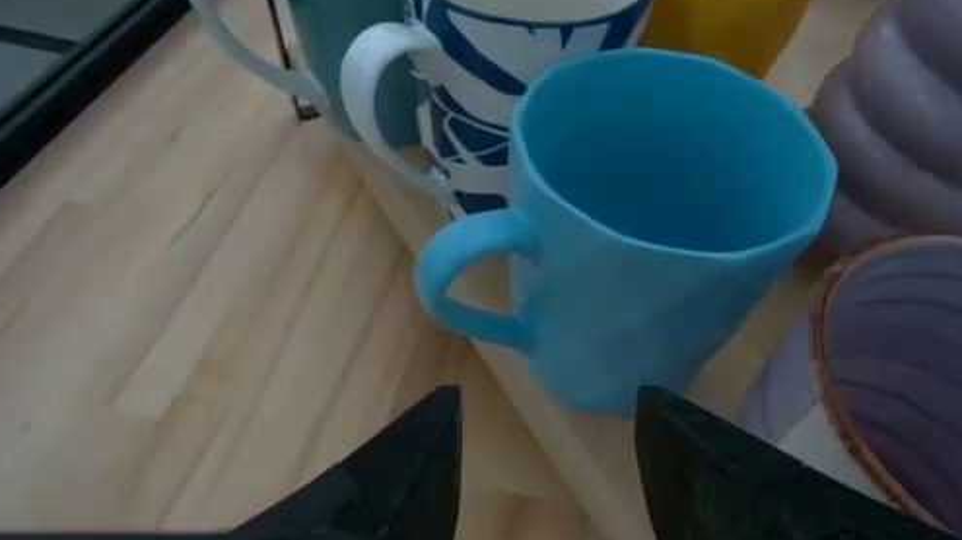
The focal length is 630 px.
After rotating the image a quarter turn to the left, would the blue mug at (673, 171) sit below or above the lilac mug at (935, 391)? below
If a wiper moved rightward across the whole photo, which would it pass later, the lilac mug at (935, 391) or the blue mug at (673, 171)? the lilac mug
